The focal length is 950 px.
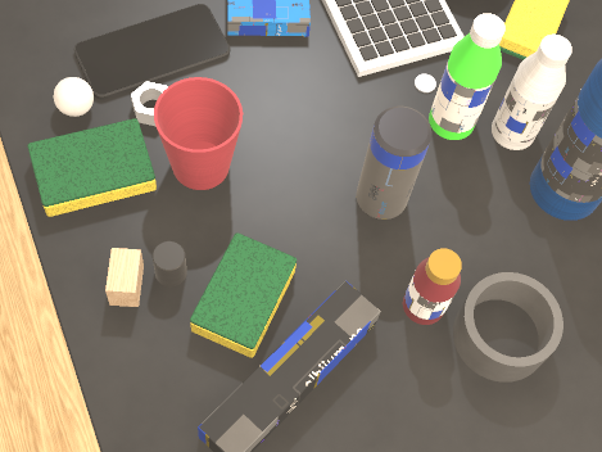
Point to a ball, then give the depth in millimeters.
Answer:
(73, 96), 961 millimeters

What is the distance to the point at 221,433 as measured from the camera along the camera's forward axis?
0.819 metres

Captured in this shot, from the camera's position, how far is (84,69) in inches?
39.77

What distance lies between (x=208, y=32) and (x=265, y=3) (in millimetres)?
69

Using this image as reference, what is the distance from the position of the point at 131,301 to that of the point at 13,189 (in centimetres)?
106.9

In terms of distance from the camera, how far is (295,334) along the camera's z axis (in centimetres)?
86.4

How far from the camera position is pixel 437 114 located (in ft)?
3.267

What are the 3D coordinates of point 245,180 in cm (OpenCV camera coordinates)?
(-5.6, -4.6, 97.5)

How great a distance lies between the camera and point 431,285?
2.789 ft

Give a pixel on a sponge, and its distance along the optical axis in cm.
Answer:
(532,19), 106.3 cm

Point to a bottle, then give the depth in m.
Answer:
(467,78), 0.918 m

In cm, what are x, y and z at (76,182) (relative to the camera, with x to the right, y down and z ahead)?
(-21.8, -4.1, 92.8)

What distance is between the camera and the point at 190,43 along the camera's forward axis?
1035mm

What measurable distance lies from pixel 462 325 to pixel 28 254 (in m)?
1.147

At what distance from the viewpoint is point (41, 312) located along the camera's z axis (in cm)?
176.4

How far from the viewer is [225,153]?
0.902 meters
